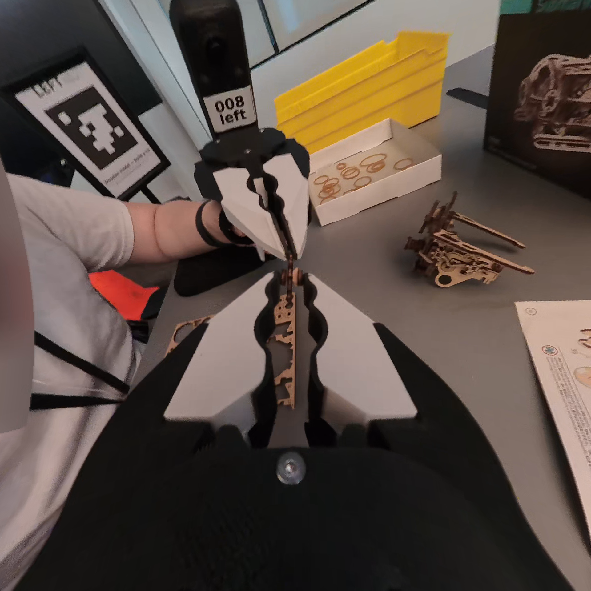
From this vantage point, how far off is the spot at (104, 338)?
Roughly 34.1cm.
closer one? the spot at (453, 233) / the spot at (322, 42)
The spot at (453, 233).
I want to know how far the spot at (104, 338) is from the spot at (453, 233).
Roughly 43.0cm.
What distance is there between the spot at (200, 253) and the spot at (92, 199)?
Roughly 16.9cm.
